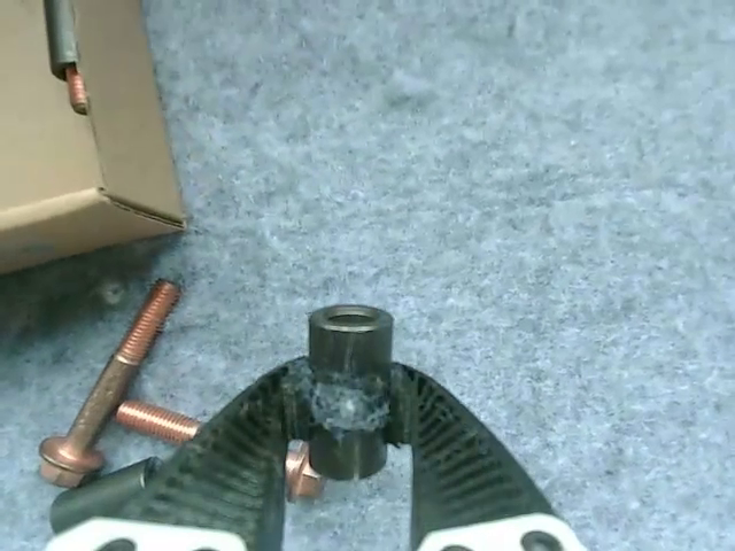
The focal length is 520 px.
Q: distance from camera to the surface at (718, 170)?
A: The surface at (718, 170) sits about 174 mm away.
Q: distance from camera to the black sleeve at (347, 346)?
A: The black sleeve at (347, 346) sits about 104 mm away.
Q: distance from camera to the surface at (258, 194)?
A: The surface at (258, 194) sits about 180 mm away.
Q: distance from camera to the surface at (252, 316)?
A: The surface at (252, 316) sits about 179 mm away.
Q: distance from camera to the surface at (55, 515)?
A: The surface at (55, 515) sits about 167 mm away.
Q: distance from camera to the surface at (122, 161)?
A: The surface at (122, 161) sits about 146 mm away.
